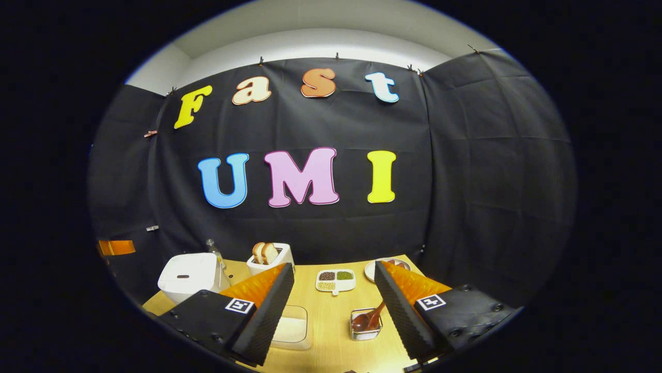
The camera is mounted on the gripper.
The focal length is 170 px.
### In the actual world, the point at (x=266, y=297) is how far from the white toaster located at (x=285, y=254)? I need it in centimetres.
roughly 58.0 centimetres

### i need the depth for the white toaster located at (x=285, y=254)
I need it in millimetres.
roughly 597 millimetres

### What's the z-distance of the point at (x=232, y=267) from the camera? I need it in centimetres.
roughly 65.2 centimetres

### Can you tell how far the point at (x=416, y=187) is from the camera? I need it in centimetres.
roughly 88.5 centimetres

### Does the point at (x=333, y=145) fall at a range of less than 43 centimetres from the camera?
no

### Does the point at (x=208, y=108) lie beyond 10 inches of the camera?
yes

